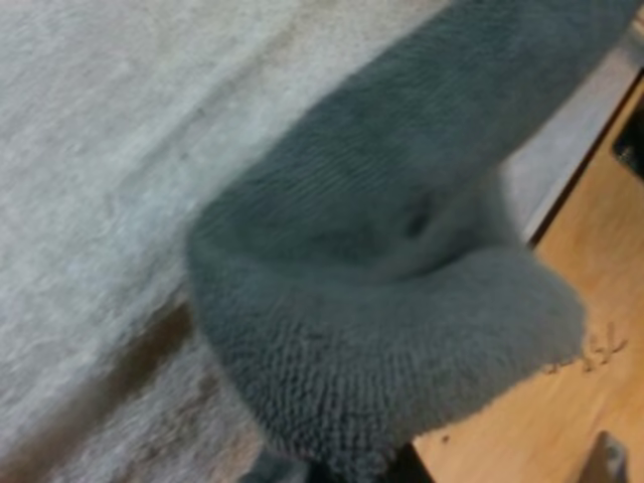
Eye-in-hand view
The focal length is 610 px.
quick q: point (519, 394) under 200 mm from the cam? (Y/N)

N

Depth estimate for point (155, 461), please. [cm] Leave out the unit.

30.0

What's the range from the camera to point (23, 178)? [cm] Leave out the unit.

31.1

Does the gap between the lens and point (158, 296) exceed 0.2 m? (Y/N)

Y

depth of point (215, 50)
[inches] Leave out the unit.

14.2

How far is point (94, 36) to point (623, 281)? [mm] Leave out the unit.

369

